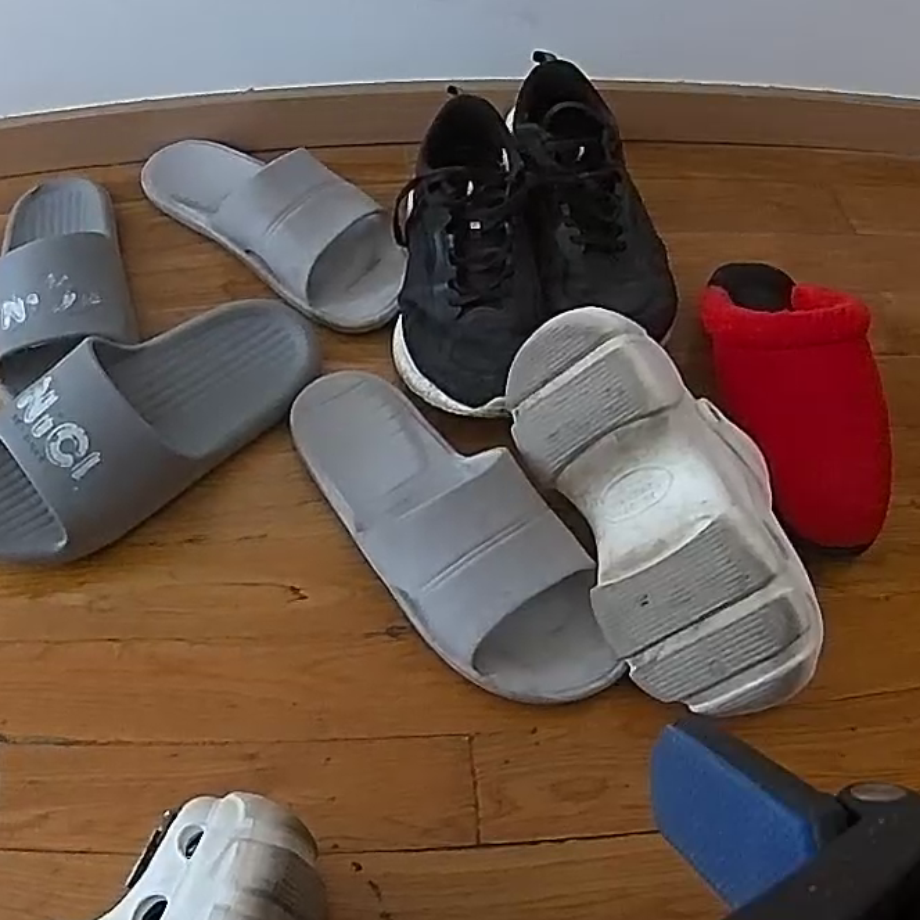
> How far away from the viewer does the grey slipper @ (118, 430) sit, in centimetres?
58.9 centimetres from the camera.
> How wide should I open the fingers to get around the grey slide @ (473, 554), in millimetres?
About 95 millimetres, judging by the image.
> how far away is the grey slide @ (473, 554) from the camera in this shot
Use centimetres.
55.2 centimetres or so.
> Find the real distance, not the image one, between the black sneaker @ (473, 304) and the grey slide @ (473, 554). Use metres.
About 0.182 metres apart.
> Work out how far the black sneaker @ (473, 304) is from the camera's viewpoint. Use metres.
Around 0.645 metres.
